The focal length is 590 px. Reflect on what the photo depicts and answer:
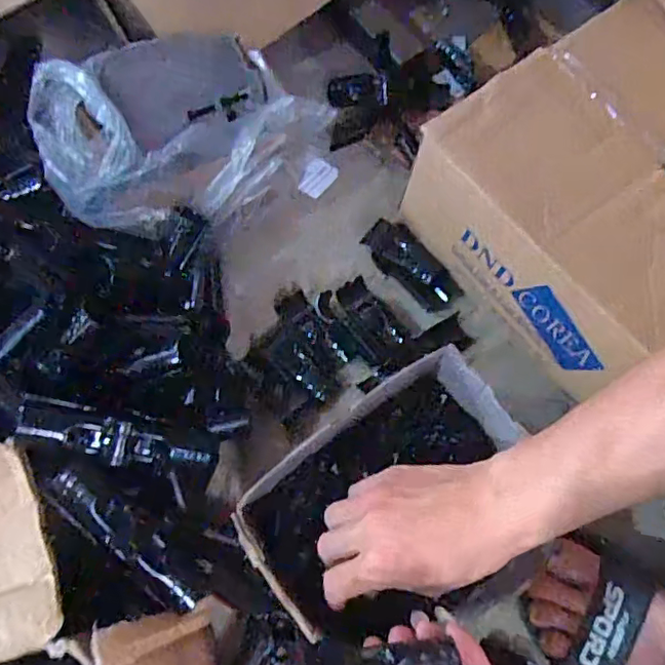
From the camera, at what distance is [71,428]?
407mm

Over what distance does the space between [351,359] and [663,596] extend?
300 mm

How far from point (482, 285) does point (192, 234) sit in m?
0.258

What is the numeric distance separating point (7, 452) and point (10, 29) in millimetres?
391

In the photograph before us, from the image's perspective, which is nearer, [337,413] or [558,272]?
[558,272]

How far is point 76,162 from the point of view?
0.480m

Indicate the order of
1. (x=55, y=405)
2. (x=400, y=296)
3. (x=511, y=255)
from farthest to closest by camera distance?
(x=400, y=296), (x=511, y=255), (x=55, y=405)

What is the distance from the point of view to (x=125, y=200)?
19.55 inches

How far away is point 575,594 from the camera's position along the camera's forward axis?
443 millimetres

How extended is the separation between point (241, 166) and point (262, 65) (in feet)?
0.394

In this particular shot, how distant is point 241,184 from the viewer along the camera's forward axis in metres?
0.518

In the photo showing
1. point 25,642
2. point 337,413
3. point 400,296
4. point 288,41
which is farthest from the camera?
point 288,41

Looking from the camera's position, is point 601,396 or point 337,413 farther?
point 337,413

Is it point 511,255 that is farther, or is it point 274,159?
point 274,159

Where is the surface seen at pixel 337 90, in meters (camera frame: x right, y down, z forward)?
(0.005, -0.262, 0.636)

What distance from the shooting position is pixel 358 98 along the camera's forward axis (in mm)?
639

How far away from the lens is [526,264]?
450 mm

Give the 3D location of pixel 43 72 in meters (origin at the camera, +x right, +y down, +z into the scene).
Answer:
(-0.252, -0.227, 0.512)

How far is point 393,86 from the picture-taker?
64.7 centimetres

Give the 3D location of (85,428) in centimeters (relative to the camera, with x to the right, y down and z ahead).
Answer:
(-17.3, 6.7, 41.0)

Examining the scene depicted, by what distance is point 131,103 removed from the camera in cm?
60.2

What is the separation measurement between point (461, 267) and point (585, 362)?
0.133m

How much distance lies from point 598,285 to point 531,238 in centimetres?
5.9
